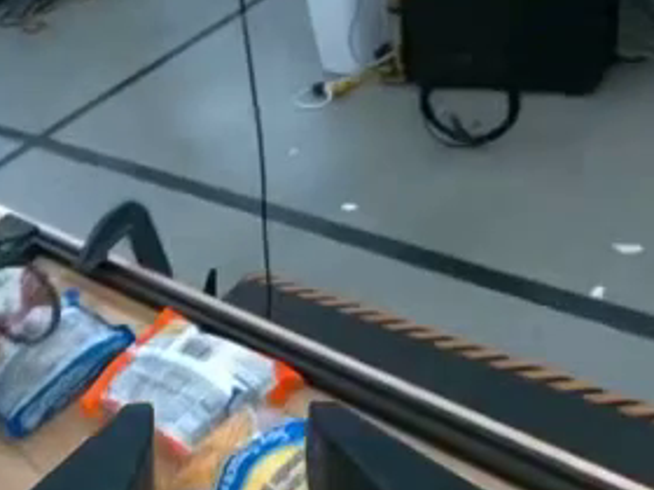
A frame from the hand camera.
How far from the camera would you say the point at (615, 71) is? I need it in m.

Approximately 2.70 m.

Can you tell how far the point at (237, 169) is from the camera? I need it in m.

2.61 m, roughly.

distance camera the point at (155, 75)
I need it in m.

I'd estimate 3.40 m.

